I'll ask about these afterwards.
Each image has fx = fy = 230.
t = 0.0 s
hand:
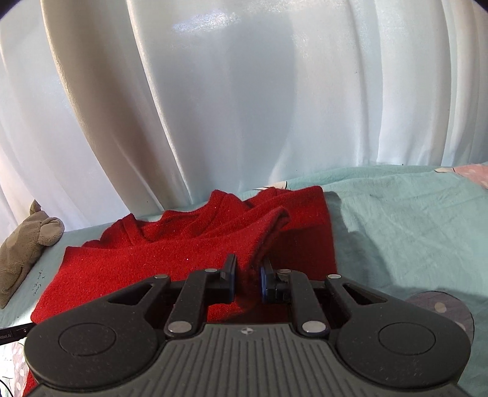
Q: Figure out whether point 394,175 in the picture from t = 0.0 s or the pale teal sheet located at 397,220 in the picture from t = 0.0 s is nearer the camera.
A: the pale teal sheet located at 397,220 in the picture from t = 0.0 s
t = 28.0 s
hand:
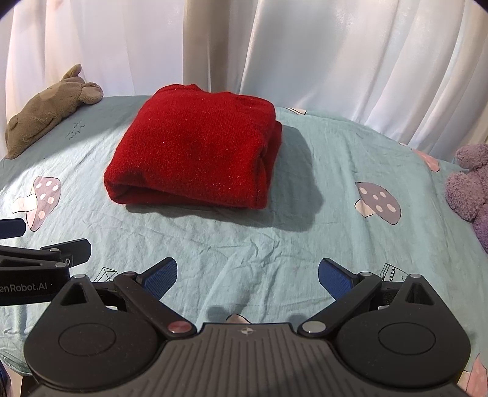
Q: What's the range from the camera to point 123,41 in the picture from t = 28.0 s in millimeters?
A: 422mm
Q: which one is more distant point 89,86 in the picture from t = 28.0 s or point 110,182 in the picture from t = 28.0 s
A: point 89,86 in the picture from t = 28.0 s
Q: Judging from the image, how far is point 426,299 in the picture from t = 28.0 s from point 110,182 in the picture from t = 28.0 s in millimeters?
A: 317mm
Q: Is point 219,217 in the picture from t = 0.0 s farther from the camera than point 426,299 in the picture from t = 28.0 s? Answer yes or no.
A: yes
